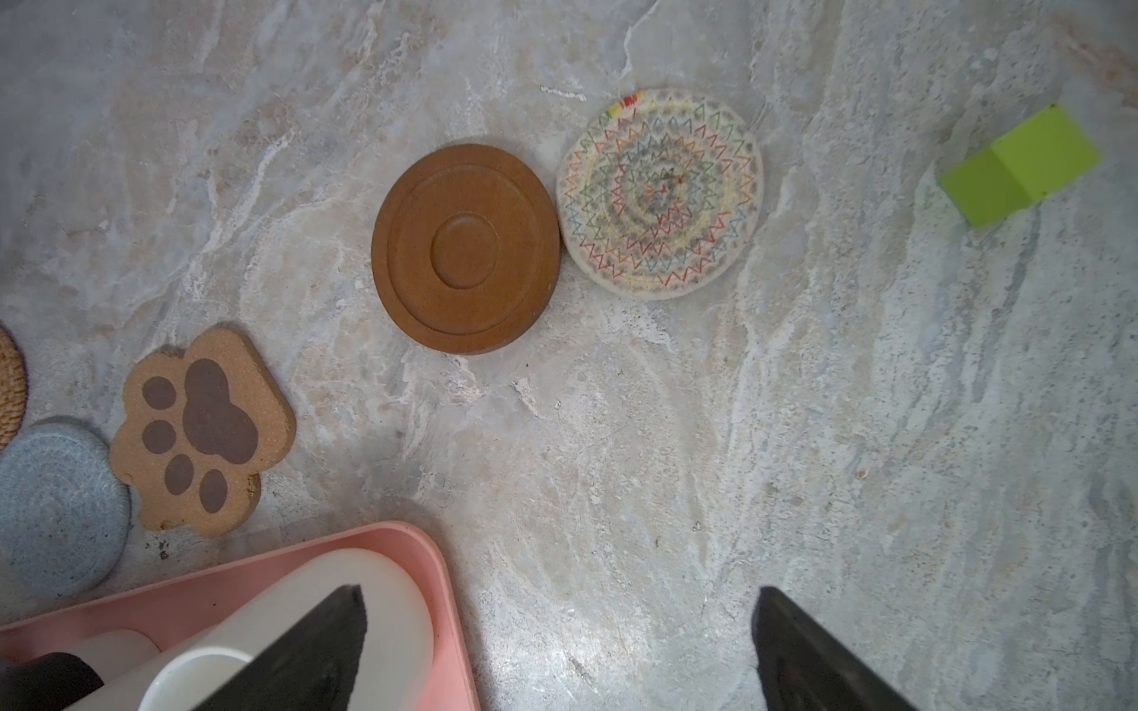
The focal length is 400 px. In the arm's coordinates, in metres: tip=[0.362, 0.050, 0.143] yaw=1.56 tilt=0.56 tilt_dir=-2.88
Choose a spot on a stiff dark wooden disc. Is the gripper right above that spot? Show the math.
Stiff dark wooden disc: pixel (466, 249)
Spot straight below the gripper: (582, 499)
Gap right in the picture ≈ -0.064 m
Gap up in the picture ≈ 0.131 m
Picture right, in the arm's axes = (cos(yaw), sin(yaw)) = (cos(1.56), sin(1.56)) = (0.011, 1.000)
Picture up, in the arm's axes = (-sin(yaw), cos(yaw)) = (-1.000, 0.011)
Move = gap right × picture right + gap up × picture up = -0.064 × (0.011, 1.000) + 0.131 × (-1.000, 0.011) = (-0.132, -0.063) m
Target = tip + move = (0.362, 0.050) + (-0.132, -0.063) = (0.230, -0.013) m
Length of the move = √((-0.132)² + (-0.063)²) = 0.146 m
Lined up (within 0.02 m)? 0.146 ≥ 0.02, so no
